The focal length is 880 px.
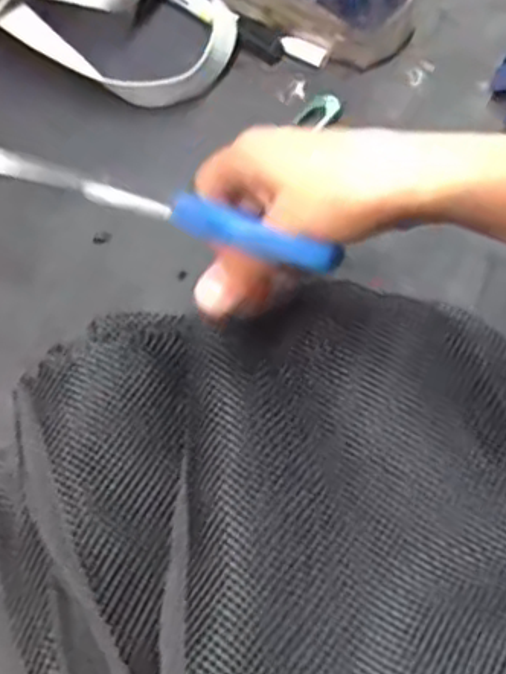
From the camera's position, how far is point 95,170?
0.565 metres

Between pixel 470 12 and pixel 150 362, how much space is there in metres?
0.336

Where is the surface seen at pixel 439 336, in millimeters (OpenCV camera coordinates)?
(96, -1, 448)

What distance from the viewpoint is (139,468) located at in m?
0.394

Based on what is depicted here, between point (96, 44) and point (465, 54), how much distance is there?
0.245 m

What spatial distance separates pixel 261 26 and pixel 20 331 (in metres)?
0.257

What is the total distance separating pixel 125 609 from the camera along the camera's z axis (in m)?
0.349

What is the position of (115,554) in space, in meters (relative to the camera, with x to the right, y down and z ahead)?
(-0.054, 0.084, 0.365)

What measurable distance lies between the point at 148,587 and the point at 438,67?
1.191 feet

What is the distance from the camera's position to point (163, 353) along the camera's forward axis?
1.416ft

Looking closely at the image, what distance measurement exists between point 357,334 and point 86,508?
0.158m

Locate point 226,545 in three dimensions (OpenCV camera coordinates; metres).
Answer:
(-0.010, 0.084, 0.377)

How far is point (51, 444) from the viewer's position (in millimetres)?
392

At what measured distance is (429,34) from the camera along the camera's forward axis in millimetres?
560

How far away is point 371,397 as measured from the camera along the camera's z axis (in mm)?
426

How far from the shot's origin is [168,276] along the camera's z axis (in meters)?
0.497

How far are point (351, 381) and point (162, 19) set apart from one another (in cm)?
31.9

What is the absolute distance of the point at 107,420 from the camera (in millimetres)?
405
